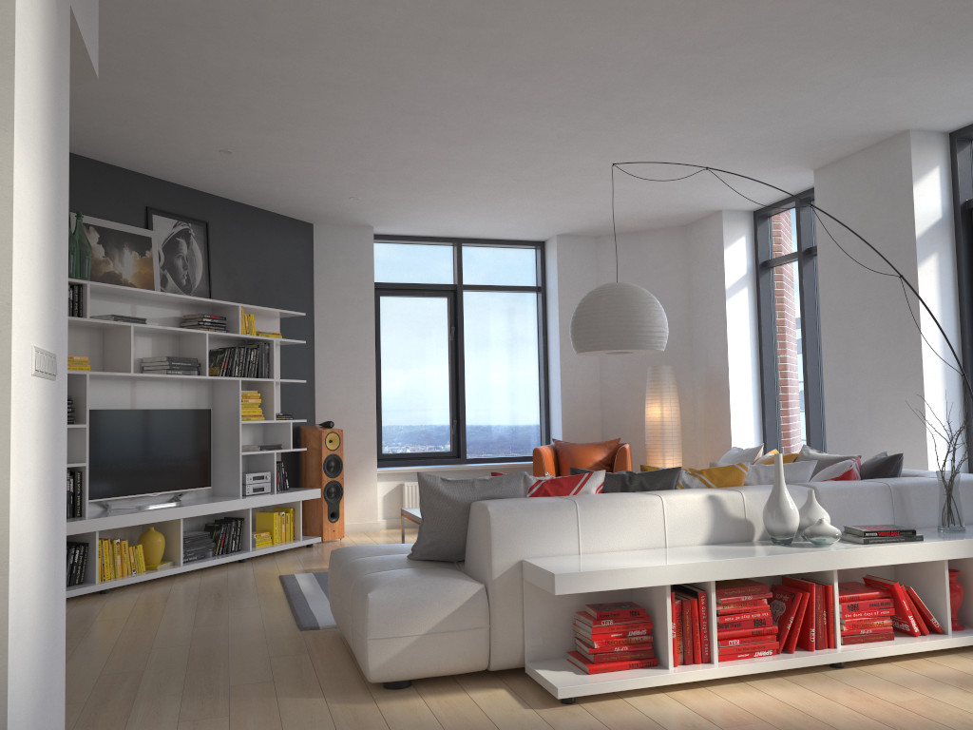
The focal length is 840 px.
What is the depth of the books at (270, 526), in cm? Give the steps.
Edges: (272, 511), (272, 543)
Physical span ≈ 26.5 cm
Span in the image = 543 - 511 = 32 px
Depth = focal length × physical span / span in the image = 840 × 26.5 / 32 = 695.6 cm
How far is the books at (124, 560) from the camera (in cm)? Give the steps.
Edges: (124, 540), (125, 576)
Physical span ≈ 24.4 cm
Span in the image = √((125 - 124)² + (576 - 540)²) = 36 px
Depth = focal length × physical span / span in the image = 840 × 24.4 / 36 = 569.3 cm
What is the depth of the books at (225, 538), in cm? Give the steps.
Edges: (227, 521), (222, 554)
Physical span ≈ 26.3 cm
Span in the image = √((227 - 222)² + (554 - 521)²) = 33 px
Depth = focal length × physical span / span in the image = 840 × 26.3 / 33 = 669.5 cm
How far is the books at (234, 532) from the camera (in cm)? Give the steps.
Edges: (234, 517), (233, 552)
Physical span ≈ 27.7 cm
Span in the image = √((234 - 233)² + (552 - 517)²) = 35 px
Depth = focal length × physical span / span in the image = 840 × 27.7 / 35 = 664.8 cm
